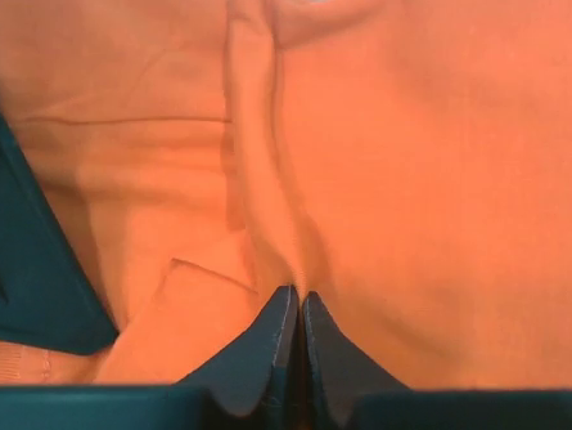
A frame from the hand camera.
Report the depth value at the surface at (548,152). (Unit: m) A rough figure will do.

Approximately 0.16 m.

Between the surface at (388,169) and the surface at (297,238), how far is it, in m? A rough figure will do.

roughly 0.04 m

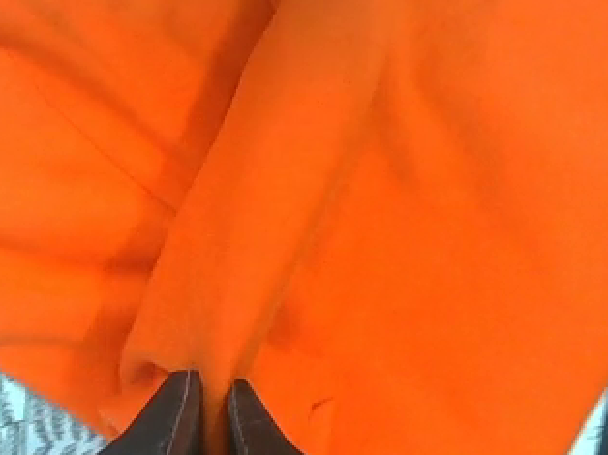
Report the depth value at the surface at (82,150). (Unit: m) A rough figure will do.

Approximately 0.18 m.

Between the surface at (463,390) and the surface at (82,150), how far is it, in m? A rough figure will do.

roughly 0.12 m

